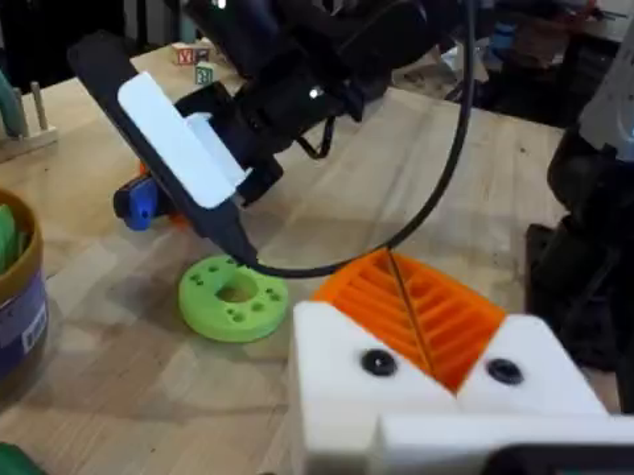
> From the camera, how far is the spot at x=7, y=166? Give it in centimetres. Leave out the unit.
50.4
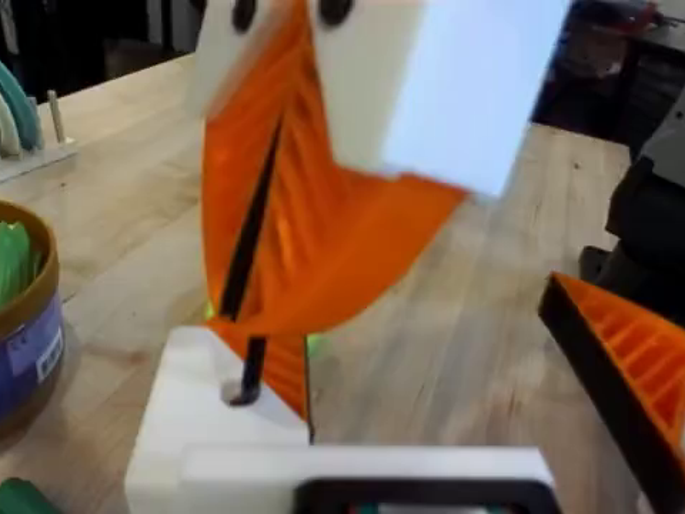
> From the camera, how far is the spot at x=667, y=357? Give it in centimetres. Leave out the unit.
10.1
